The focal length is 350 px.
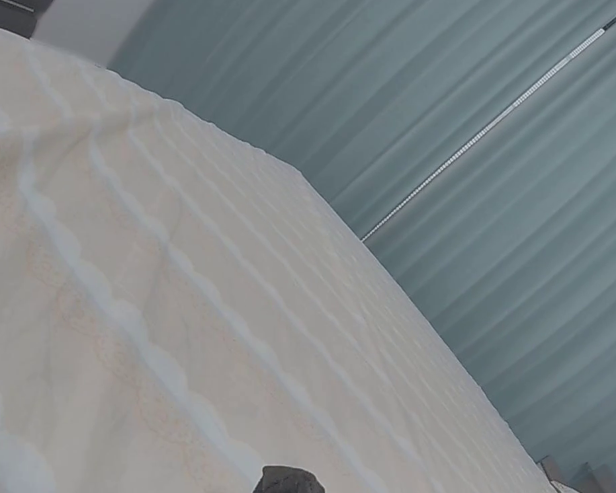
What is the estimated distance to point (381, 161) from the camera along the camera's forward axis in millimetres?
1351

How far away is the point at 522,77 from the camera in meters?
1.194

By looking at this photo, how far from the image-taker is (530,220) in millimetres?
1209

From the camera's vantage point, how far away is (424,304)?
1.326 metres

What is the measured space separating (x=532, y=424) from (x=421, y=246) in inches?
35.97

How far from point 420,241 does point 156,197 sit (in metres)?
1.199

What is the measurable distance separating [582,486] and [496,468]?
4.652 ft

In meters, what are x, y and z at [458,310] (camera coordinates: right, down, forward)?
(0.592, 0.231, 1.290)

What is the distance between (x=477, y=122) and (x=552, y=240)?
0.524 m

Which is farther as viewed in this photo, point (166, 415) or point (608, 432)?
point (608, 432)

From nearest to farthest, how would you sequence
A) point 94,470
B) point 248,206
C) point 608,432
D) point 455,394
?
point 94,470 → point 248,206 → point 455,394 → point 608,432

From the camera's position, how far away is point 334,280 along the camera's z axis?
1.553 ft

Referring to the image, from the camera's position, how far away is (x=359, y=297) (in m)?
0.516

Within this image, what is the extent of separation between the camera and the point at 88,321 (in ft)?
0.407

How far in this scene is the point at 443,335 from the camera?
1.307 metres

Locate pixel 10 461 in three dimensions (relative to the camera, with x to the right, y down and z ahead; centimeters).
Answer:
(-8.3, 5.4, 6.4)

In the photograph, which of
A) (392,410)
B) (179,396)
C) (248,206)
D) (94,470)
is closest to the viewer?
(94,470)

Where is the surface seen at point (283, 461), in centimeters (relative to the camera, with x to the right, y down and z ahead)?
(-1.1, 10.2, 14.5)

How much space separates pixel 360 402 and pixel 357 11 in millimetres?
1559

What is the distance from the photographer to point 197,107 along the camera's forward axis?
1559 millimetres

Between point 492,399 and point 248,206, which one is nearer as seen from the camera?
point 248,206

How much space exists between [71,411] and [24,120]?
200 millimetres
